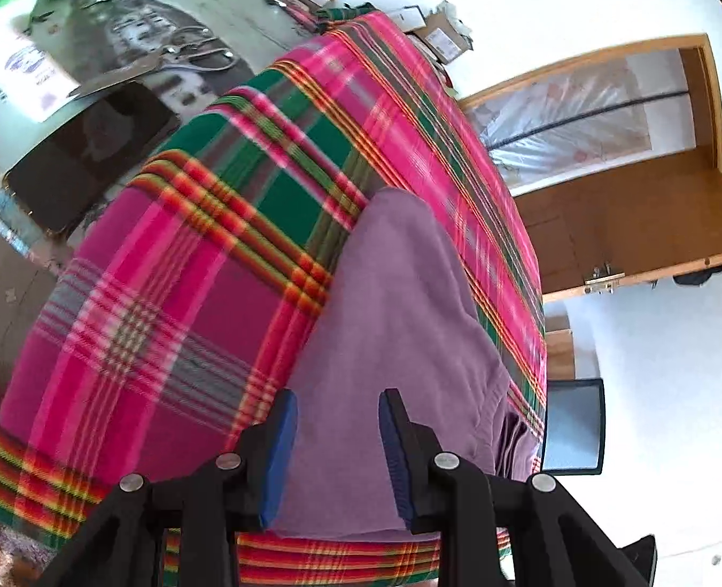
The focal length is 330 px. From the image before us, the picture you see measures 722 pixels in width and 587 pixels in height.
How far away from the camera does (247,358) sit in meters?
0.136

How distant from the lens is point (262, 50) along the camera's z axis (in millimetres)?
347

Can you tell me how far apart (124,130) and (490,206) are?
0.519 meters

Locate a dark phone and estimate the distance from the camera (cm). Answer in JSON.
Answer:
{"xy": [86, 156], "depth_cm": 16.7}

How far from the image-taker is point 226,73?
29.3 centimetres

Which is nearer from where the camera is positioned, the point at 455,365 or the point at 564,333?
the point at 455,365

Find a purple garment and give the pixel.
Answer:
[396,311]

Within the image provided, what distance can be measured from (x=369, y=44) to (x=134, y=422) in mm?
427

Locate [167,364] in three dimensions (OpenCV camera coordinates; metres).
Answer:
(-0.074, 0.027, 0.108)

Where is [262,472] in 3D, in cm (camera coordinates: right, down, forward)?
(-2.4, 4.5, 7.1)

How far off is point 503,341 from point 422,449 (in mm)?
370

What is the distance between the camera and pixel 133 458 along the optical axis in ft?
0.285

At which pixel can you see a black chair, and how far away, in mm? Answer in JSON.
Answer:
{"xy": [572, 428], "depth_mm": 1125}

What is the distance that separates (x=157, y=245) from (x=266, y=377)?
7.6 centimetres

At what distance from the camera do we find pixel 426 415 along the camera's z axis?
0.664ft

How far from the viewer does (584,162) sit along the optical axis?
1553 mm

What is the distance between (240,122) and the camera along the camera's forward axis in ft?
0.521

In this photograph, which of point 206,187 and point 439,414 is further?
point 439,414

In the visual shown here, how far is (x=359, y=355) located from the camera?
0.566 ft

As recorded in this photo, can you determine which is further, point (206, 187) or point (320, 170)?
point (320, 170)

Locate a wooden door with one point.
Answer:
(636,225)
